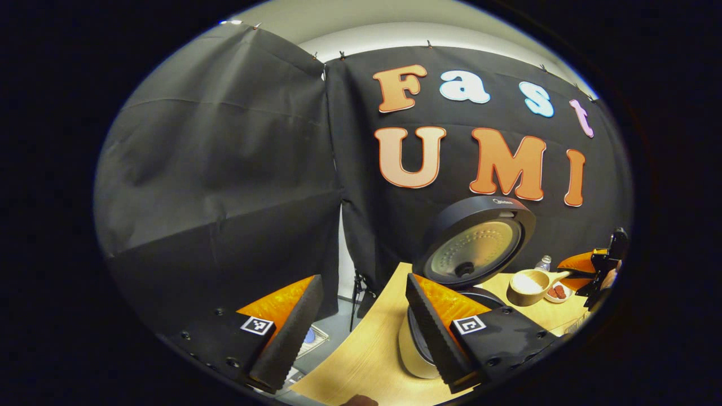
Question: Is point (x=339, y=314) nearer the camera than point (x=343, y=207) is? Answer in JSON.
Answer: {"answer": false}

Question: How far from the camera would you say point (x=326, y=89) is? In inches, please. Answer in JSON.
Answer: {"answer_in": 34.7}

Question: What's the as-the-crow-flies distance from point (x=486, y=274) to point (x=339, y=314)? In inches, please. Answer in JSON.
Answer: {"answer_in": 52.6}

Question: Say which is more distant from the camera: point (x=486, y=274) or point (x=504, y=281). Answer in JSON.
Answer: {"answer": "point (x=504, y=281)"}

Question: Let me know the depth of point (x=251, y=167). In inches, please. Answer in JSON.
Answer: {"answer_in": 19.2}

